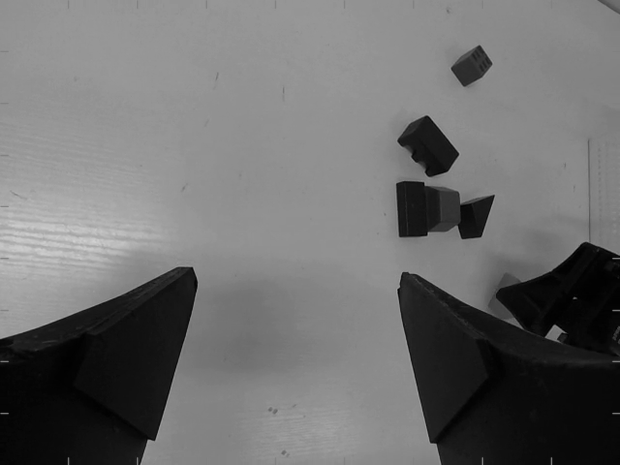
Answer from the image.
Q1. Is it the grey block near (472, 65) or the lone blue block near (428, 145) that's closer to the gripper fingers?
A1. lone blue block

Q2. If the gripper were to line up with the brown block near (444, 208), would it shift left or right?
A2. right

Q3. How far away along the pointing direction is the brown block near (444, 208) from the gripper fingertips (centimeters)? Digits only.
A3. 20.4

